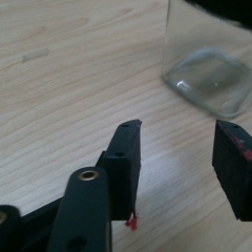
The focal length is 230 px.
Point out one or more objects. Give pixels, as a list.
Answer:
- jar [226,63]

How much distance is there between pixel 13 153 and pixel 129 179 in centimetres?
9.6

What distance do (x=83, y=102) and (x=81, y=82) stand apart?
21 millimetres

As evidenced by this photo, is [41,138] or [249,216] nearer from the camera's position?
[249,216]

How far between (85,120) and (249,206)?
113 millimetres

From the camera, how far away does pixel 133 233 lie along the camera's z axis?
0.366 feet

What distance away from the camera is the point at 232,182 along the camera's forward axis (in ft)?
0.256

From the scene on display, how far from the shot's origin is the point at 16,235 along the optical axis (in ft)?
0.184

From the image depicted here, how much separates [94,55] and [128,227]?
143 millimetres

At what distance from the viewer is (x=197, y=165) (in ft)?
0.434

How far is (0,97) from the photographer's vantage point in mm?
171

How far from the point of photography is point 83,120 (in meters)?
0.156

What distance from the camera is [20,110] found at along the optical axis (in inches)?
6.40

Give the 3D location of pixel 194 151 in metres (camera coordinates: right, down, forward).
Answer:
(0.043, 0.016, 0.138)

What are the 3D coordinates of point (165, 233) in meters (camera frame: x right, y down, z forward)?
(0.020, 0.053, 0.111)

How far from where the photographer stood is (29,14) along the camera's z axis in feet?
0.791

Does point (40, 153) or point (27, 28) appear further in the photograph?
point (27, 28)

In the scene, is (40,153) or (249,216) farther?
(40,153)
